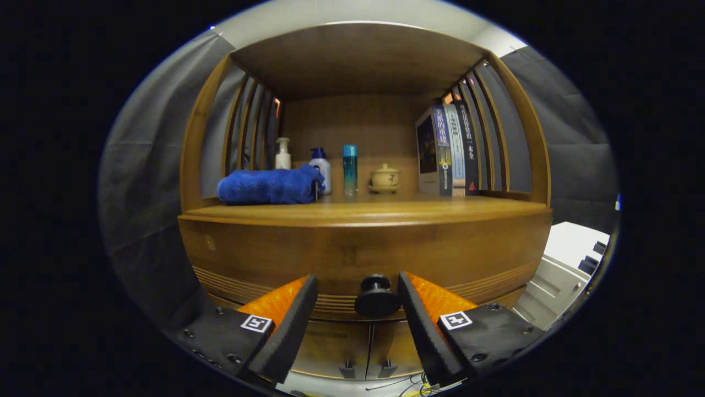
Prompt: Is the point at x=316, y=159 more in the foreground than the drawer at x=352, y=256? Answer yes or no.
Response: No.

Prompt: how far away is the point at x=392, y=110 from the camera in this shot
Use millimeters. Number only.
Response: 517

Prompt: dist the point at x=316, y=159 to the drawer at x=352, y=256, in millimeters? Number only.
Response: 389

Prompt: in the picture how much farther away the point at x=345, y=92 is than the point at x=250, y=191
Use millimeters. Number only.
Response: 250

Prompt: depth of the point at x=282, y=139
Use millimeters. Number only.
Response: 480

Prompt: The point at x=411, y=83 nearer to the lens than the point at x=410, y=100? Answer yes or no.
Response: Yes.

